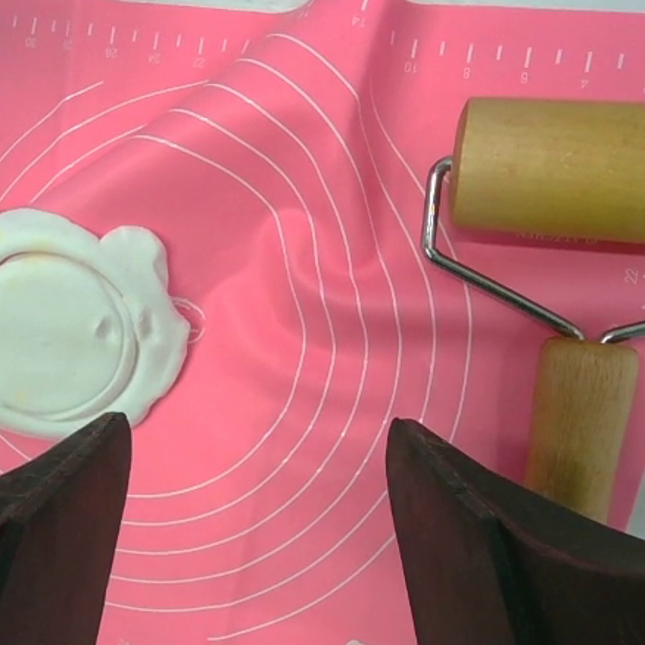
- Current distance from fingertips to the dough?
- 11.6 centimeters in a straight line.
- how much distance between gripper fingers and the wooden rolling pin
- I estimate 12.5 centimeters.
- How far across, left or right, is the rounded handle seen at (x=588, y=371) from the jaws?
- Roughly 9.9 centimeters right for the rounded handle seen at (x=588, y=371).
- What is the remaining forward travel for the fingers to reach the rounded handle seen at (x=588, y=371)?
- 3.6 centimeters forward.
